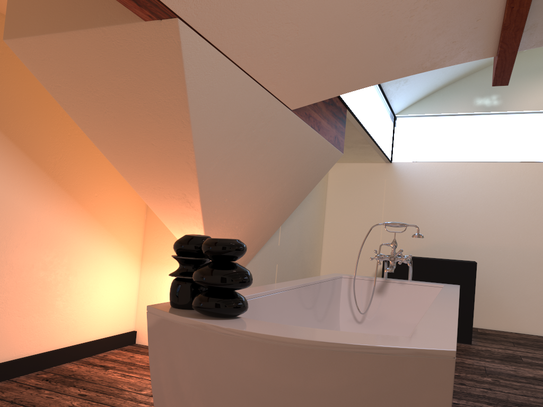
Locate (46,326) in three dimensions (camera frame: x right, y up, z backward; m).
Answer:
(-1.33, -0.62, -2.78)

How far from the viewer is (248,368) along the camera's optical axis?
1.07m

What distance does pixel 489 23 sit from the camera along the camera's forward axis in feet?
7.98

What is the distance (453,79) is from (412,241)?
1.99 m

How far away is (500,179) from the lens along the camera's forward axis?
541 cm

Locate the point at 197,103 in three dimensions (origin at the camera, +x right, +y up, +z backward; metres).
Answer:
(-0.30, 0.48, -1.90)

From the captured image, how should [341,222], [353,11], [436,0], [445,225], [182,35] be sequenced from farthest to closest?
[341,222], [445,225], [436,0], [353,11], [182,35]

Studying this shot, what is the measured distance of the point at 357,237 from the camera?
19.6 ft

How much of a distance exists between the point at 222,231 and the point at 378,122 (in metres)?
2.84

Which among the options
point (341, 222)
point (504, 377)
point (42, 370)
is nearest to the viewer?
point (42, 370)

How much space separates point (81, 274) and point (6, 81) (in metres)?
1.21

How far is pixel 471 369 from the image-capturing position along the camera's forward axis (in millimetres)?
3499

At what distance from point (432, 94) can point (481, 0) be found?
3.78m

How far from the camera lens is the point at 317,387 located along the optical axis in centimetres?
102

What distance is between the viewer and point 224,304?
1157mm

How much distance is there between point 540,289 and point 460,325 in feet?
4.63

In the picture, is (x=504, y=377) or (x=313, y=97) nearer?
(x=313, y=97)

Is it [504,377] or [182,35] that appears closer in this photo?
[182,35]

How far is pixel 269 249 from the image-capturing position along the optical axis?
4449mm

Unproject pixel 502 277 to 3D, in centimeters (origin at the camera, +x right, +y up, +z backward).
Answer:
(262, -63, -533)

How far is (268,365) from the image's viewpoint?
1046 mm

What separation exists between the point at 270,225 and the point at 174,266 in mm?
781

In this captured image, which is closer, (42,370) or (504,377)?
(42,370)
